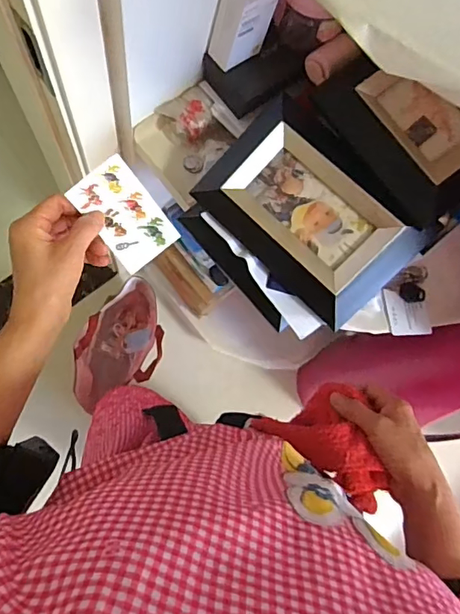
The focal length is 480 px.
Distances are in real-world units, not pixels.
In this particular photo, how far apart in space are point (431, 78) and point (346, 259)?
1.149 ft

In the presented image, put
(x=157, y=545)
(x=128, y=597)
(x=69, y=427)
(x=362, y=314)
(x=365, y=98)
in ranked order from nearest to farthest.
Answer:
(x=128, y=597) < (x=157, y=545) < (x=365, y=98) < (x=362, y=314) < (x=69, y=427)

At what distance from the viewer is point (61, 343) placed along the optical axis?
1.16 meters

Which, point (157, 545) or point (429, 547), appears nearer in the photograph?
point (157, 545)

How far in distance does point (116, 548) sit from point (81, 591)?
0.03 m

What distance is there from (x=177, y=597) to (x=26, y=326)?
0.22 metres

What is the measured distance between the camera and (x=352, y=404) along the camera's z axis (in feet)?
1.69

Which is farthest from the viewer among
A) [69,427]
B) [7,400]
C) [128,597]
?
[69,427]

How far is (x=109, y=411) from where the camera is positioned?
2.395ft

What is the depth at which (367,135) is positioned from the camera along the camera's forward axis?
1.894ft

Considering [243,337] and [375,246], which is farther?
[243,337]

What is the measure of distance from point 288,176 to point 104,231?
0.942 feet

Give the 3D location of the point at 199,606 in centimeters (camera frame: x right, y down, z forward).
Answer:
(-1.5, 12.4, 21.7)

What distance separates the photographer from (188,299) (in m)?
1.23

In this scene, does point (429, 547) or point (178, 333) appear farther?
point (178, 333)

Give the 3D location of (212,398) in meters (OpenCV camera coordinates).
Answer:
(-0.061, 0.256, 1.450)

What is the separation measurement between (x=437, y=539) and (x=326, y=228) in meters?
0.33

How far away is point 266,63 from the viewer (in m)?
0.64

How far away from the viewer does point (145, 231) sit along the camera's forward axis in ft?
1.36

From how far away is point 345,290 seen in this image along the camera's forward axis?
597 millimetres

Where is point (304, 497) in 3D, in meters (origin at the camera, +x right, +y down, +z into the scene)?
(0.043, 0.114, 0.318)

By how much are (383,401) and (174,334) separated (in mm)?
948

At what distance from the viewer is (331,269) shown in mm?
602
